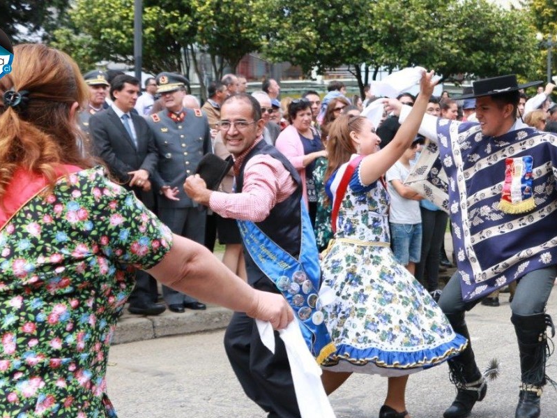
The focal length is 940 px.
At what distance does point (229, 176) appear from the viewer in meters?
7.52

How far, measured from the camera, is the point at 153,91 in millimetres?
11859

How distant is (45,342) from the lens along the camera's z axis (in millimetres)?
2193

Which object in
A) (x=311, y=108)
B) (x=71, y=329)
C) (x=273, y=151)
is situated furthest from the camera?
(x=311, y=108)

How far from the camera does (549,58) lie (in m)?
31.1

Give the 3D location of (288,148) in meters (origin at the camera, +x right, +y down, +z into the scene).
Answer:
(0.10, -0.57, 9.01)

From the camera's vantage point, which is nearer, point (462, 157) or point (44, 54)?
point (44, 54)

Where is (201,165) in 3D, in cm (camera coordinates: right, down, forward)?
(-36, -20, 444)

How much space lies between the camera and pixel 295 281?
442 centimetres

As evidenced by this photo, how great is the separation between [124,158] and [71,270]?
5.64 m

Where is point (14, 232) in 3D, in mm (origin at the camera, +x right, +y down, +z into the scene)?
(-612, 53, 2193)

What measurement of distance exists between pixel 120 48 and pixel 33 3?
2194 cm

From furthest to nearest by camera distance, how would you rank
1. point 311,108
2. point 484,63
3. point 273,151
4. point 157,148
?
1. point 484,63
2. point 311,108
3. point 157,148
4. point 273,151

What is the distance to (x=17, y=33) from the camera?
11.6 m

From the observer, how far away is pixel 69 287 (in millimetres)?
2228

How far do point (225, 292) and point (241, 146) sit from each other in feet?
6.89

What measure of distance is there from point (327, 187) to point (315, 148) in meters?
3.86

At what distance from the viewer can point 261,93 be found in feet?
31.9

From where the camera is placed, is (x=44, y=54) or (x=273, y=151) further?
(x=273, y=151)

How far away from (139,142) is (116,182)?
18.2 feet

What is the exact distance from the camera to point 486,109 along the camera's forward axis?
17.2 feet

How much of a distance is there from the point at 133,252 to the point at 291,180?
2218 mm

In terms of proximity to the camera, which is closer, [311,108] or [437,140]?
[437,140]
